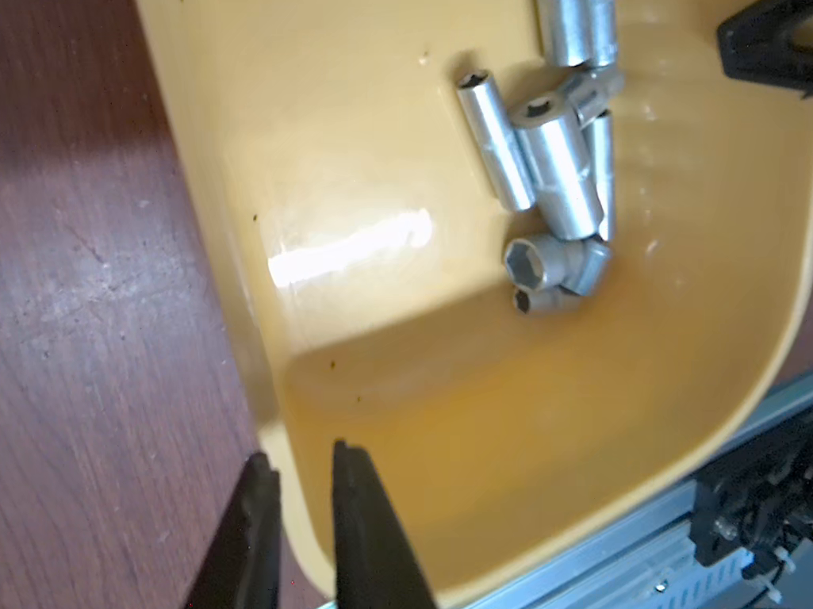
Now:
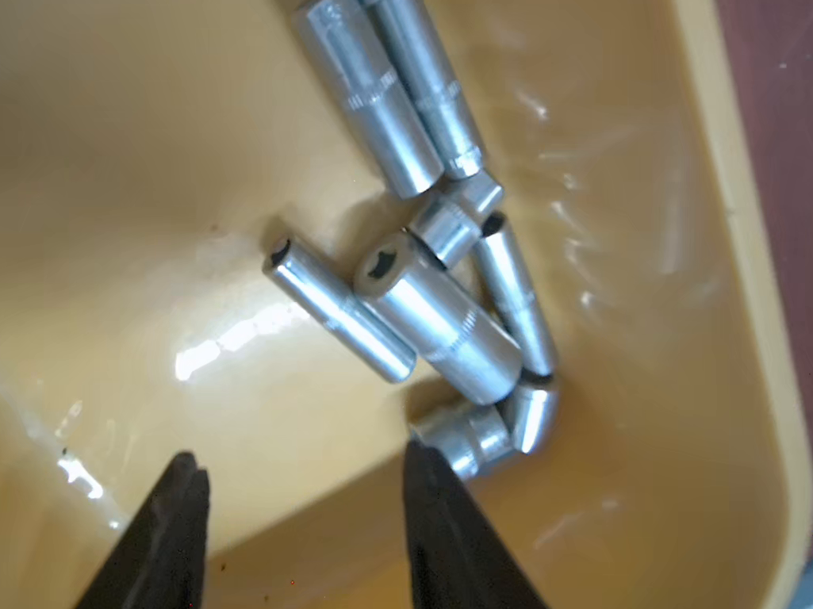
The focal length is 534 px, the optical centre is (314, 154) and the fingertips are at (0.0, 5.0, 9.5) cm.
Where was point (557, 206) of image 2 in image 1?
[647, 110]
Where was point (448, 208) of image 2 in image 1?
[587, 83]
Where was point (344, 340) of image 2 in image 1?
[488, 163]
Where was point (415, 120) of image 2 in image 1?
[586, 10]
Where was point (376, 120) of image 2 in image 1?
[559, 1]
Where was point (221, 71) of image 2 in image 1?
out of view
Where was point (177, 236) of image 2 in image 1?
[396, 47]
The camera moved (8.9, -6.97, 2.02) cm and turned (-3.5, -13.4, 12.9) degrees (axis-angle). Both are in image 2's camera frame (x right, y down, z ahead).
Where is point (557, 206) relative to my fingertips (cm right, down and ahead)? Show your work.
In image 1: (647, 110)
Lens distortion: small
Corrected for the turn = (647, 110) rotated by (3.5, 13.4, -12.9) degrees = (831, -41)
Parallax in x = 831 - 557 = 274 px
Pixels from centre = 831 - 314 = 517 px
Depth = (focal length * move right - pixels from centre * move ahead) / parallax = (534 * 8.9 - 517 * 2.02) / 274 = (4752.6 - 1044.34) / 274 = 3708.26 / 274 = 13.5 cm
Right of the camera = (x - centre x) * depth / focal length = (557 - 314) * 13.5 / 534 = 6.1 cm
Down from the camera = (y - centre y) * depth / focal length = (206 - 154) * 13.5 / 534 = 1.3 cm
Offset = (right, down, depth) - fingertips = (6.1, 1.3, 13.5) - (0.0, 5.0, 9.5) = (6.1, -3.7, 4.0) cm
Between the fingers? no
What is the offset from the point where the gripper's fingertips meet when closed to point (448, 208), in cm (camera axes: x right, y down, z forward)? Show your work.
In image 1: (587, 83)
Lens distortion: small
Corrected for the turn = (587, 83) rotated by (3.5, 13.4, -12.9) degrees = (742, -51)
Parallax in x = 742 - 448 = 294 px
Pixels from centre = 742 - 314 = 428 px
Depth = (focal length * move right - pixels from centre * move ahead) / parallax = (534 * 8.9 - 428 * 2.02) / 294 = (4752.6 - 864.56) / 294 = 3888.04 / 294 = 13.2 cm
Right of the camera = (x - centre x) * depth / focal length = (448 - 314) * 13.2 / 534 = 3.3 cm
Down from the camera = (y - centre y) * depth / focal length = (208 - 154) * 13.2 / 534 = 1.3 cm
Offset = (right, down, depth) - fingertips = (3.3, 1.3, 13.2) - (0.0, 5.0, 9.5) = (3.3, -3.7, 3.7) cm
Between the fingers? no
